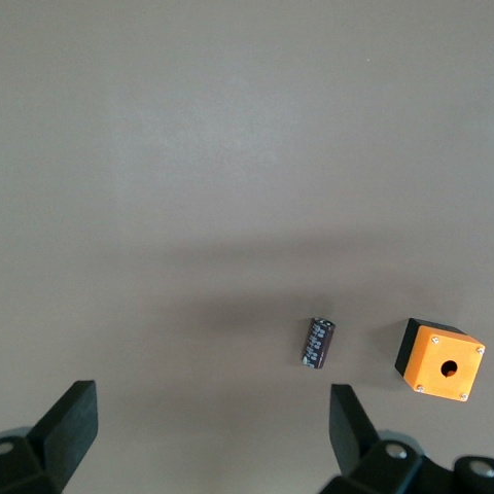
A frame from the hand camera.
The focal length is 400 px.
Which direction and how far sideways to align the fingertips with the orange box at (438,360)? Approximately 25.6 centimeters to the right.
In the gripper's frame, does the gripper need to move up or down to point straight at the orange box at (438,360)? Go down.
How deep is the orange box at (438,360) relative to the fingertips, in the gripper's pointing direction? Roughly 31.3 centimeters ahead of the tips.
